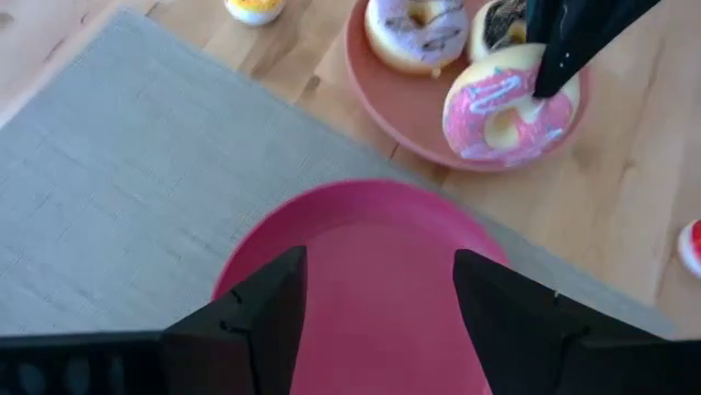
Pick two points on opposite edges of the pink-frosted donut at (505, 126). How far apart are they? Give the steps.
True size: about 7.9 cm
Edge pixels: (466, 69), (553, 145)
Size in the image = sqrt((553 - 466)^2 + (145 - 69)^2) = 116 px
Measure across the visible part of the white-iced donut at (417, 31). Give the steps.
True size: about 7.8 cm
Edge pixels: (368, 37), (467, 37)
Size in the image = 467 - 368 = 99 px
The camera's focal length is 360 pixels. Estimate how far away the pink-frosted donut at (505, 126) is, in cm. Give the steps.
Distance = focal length * true size / size in the image = 360 * 7.9 / 116 = 24.5 cm
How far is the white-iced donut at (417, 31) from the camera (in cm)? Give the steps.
Distance = focal length * true size / size in the image = 360 * 7.8 / 99 = 28.4 cm
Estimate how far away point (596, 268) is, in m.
0.27
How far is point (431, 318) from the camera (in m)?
0.24
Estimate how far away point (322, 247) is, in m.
0.24
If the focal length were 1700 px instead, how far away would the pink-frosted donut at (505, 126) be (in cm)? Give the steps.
Distance = focal length * true size / size in the image = 1700 * 7.9 / 116 = 115.8 cm
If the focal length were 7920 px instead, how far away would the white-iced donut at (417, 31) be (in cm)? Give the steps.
Distance = focal length * true size / size in the image = 7920 * 7.8 / 99 = 624.0 cm
